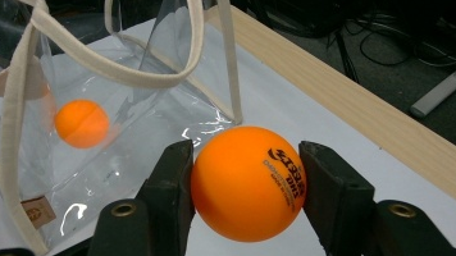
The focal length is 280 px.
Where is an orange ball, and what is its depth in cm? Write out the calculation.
Location: (81, 120)
Opposite edges: (64, 105), (99, 141)
Size in pixels = √((99 − 64)² + (141 − 105)²) = 50 px
Real size ≈ 3.7 cm
Distance from the camera = focal length × real size ÷ size in pixels = 280 × 3.7 ÷ 50 = 20.7 cm
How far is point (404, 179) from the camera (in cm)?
29.7
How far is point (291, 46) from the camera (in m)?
0.473
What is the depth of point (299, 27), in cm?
154.9
